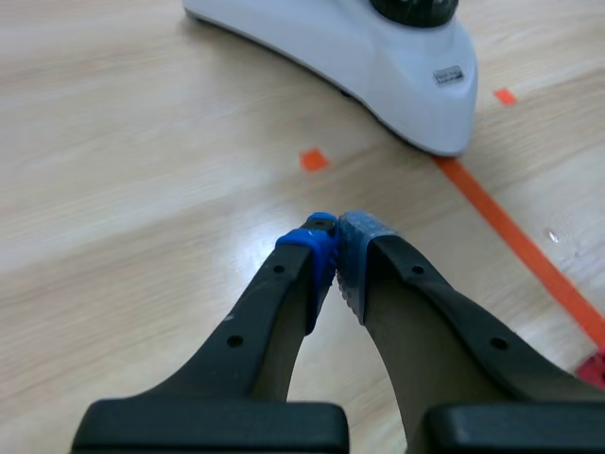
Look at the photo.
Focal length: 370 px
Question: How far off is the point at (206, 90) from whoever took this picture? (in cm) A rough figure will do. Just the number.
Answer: 31

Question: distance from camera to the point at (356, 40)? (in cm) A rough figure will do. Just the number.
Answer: 28

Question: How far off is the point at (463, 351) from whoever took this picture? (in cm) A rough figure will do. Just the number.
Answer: 7

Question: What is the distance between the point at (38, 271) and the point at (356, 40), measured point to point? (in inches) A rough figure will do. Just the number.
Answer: 10

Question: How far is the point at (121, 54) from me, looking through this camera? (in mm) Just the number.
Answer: 321

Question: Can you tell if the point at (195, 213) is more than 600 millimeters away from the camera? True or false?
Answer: False.

